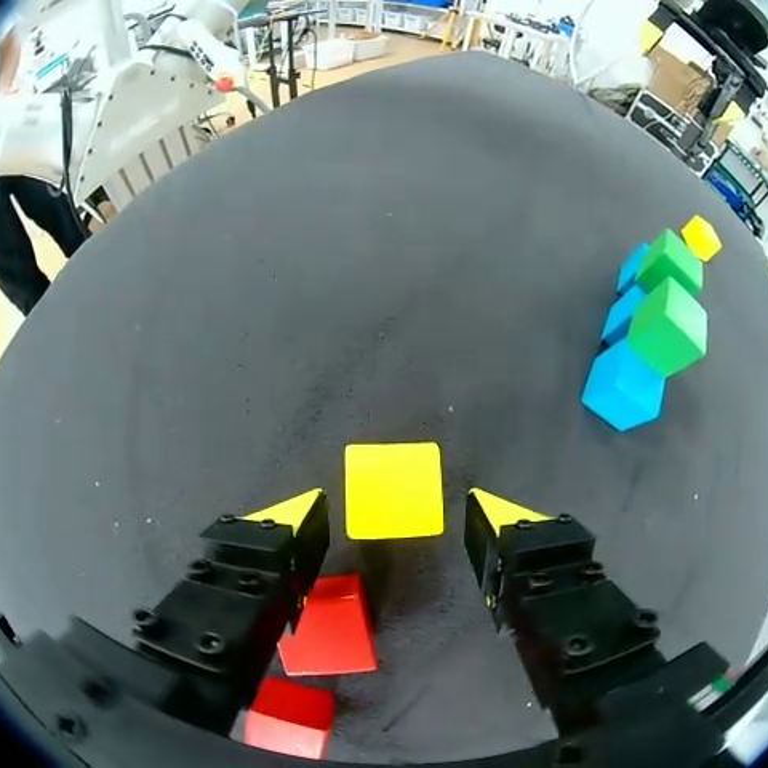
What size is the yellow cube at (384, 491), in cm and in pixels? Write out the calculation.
Physical size ≈ 2.9 cm
Opposite edges: (347, 492), (443, 490)
Size in the image = sqrt((443 - 347)^2 + (492 - 490)^2) = 96 px
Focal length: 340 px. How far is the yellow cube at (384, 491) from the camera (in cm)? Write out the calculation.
Distance = focal length * physical size / size in the image = 340 * 2.9 / 96 = 10.3 cm
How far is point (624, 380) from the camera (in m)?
0.13
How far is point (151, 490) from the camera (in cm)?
11.0
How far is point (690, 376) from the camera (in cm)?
17.3
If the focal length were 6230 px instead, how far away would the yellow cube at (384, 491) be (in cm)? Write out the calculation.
Distance = focal length * physical size / size in the image = 6230 * 2.9 / 96 = 188.2 cm
